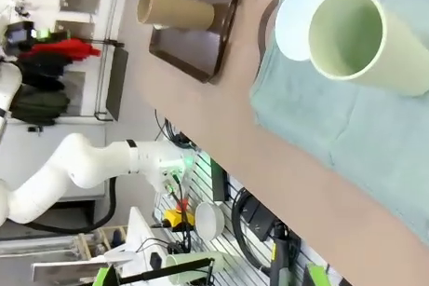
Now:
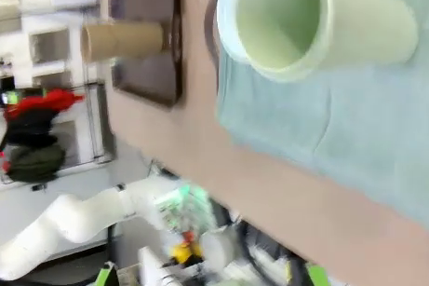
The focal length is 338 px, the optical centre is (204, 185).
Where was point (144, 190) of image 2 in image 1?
[153, 151]
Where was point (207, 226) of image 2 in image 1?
[204, 198]
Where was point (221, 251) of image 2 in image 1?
[213, 224]
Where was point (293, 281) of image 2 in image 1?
[277, 261]
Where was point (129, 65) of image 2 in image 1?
[169, 34]
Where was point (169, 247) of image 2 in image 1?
[162, 210]
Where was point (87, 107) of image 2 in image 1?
[100, 63]
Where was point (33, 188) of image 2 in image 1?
[29, 129]
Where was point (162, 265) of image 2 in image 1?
[150, 226]
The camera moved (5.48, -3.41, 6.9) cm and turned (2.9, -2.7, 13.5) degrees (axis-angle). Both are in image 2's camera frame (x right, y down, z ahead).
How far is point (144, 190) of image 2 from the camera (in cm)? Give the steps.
Match in image 1: (153, 151)
Lens distortion: small
With the camera's turn undone = (153, 151) rotated by (-2.9, 2.7, -13.5) degrees = (165, 179)
Parallax in x = 165 - 144 = 21 px
Pixels from centre = 165 - 204 = -39 px
Depth = (focal length · move right - pixels from centre · move ahead) / parallax = (338 · 5.48 - (-39) · 6.9) / 21 = (1852.24 - (-269.1)) / 21 = 2121.34 / 21 = 101.0 cm
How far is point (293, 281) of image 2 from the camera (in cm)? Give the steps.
Match in image 1: (277, 261)
Lens distortion: too large to triangulate
Depth ≈ 64.6 cm
